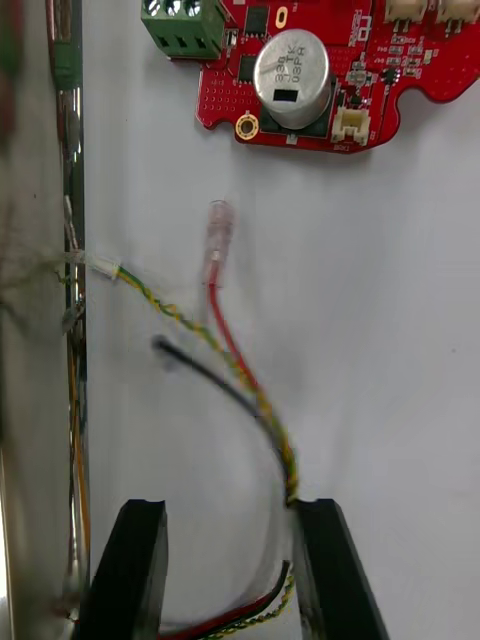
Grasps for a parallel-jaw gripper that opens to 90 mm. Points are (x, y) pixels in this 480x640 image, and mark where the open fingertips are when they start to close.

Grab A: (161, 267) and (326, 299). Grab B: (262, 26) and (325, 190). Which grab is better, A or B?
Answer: B

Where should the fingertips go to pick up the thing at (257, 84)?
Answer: [[294, 180], [344, 0]]

